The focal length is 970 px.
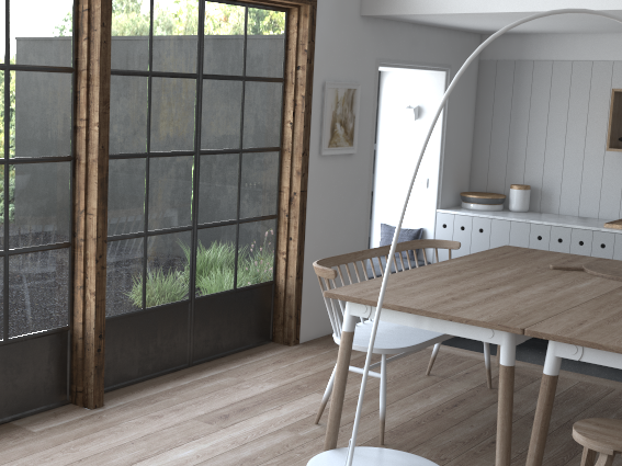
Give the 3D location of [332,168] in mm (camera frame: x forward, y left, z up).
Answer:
(6464, -138, 429)

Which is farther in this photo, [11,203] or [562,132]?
[562,132]

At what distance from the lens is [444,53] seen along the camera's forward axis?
759 centimetres

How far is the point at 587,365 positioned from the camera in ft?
22.3

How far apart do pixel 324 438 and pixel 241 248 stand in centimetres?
165

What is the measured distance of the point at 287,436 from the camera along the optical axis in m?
4.66

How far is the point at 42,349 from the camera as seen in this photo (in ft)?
15.5

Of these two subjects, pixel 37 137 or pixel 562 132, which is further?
pixel 562 132

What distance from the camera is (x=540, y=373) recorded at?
6.04 metres

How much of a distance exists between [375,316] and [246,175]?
6.69 feet

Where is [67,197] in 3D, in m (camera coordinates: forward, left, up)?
(4.73, 1.21, 0.18)

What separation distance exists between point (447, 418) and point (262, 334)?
1.59m

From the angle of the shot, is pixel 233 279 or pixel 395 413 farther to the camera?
pixel 233 279

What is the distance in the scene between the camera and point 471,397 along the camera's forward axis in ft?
17.9

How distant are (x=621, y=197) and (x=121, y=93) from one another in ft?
14.0

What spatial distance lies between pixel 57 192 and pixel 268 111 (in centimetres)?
176

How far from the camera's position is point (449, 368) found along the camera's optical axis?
19.7 ft

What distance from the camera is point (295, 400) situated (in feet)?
17.1

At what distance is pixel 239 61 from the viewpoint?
5.74m

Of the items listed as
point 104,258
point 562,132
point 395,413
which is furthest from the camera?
point 562,132

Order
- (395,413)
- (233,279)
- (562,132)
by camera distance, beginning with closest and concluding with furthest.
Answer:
(395,413), (233,279), (562,132)

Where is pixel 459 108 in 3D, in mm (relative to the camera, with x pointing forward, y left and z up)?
(7914, -1170, 1001)

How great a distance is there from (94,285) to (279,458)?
1264 mm
